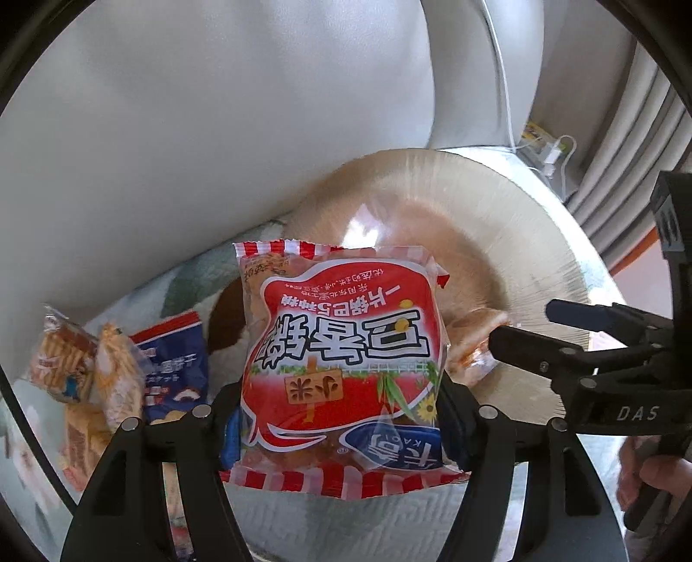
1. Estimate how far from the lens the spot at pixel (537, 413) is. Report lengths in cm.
I'd say 16.0 cm.
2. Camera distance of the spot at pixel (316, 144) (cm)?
The camera is 20.7 cm from the spot at pixel (316, 144).
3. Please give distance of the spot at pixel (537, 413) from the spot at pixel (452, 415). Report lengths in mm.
About 162 mm.
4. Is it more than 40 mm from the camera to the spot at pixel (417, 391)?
Yes.
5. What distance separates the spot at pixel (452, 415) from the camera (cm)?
Somewhere near 7.3 cm.
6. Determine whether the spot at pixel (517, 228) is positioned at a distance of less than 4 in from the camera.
No.
